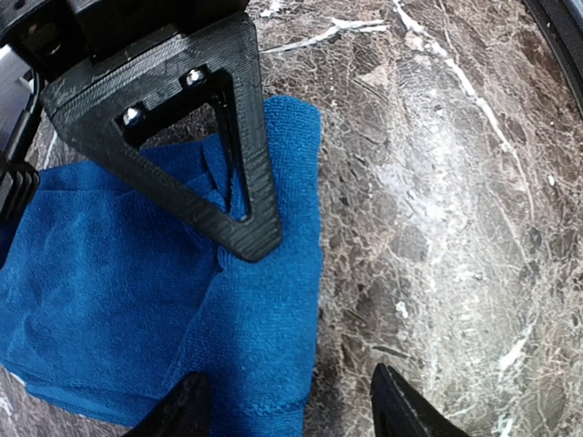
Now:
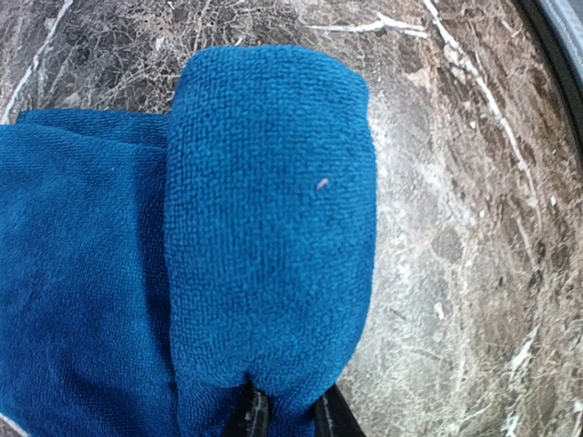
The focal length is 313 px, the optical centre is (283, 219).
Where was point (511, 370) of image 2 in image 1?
[499, 371]
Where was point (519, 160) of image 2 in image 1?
[502, 141]
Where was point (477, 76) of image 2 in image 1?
[447, 57]
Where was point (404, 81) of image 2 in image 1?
[359, 84]
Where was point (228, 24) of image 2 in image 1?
hidden
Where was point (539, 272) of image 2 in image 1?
[533, 263]
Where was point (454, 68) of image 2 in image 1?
[417, 55]
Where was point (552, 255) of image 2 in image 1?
[551, 243]
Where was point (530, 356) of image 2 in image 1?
[525, 355]
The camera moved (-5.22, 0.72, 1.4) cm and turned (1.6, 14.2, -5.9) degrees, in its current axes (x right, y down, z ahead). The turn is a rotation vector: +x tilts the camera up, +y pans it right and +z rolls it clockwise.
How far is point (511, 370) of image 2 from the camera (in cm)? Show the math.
In image 1: (499, 371)
Lens distortion: too large to triangulate
Estimated depth ≈ 11.8 cm
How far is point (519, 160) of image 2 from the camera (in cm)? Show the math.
In image 1: (502, 141)
Lens distortion: too large to triangulate
Estimated depth ≈ 13.7 cm
